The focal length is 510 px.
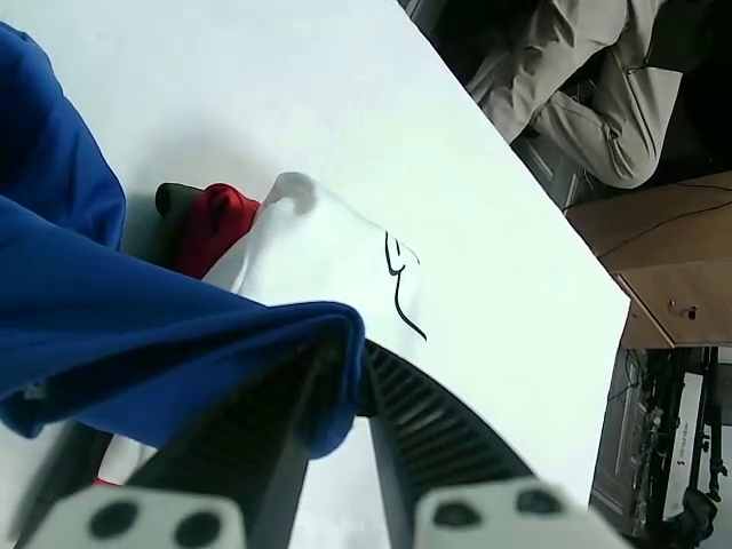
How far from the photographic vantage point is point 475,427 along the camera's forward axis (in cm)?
10.0

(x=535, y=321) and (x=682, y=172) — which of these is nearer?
(x=535, y=321)

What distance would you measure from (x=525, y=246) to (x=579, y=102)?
1.095 m

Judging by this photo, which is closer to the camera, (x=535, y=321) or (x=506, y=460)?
(x=506, y=460)

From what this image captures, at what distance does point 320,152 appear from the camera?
1.006 feet

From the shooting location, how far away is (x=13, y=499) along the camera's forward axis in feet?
0.638

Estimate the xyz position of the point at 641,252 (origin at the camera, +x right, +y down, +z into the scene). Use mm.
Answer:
(770, -66, 1506)

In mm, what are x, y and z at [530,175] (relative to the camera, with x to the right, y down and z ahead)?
(135, -87, 453)

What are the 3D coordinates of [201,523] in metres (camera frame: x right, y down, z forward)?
(-0.024, 0.034, 0.072)

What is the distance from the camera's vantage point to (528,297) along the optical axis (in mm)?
431

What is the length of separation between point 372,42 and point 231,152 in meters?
0.140

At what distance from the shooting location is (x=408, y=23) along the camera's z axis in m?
0.373

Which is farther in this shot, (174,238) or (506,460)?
(174,238)

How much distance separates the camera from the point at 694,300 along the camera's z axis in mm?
1488

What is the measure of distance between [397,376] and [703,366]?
2.253 metres

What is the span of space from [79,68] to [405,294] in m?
0.186

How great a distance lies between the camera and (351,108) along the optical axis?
327 mm

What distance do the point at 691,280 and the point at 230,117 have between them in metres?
1.503

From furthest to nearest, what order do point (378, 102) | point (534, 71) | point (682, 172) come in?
point (682, 172), point (534, 71), point (378, 102)

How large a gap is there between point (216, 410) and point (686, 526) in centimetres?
213.5

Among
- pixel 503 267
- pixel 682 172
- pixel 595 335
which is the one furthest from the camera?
pixel 682 172

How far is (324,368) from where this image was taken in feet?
0.408

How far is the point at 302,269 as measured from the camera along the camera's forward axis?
0.666ft
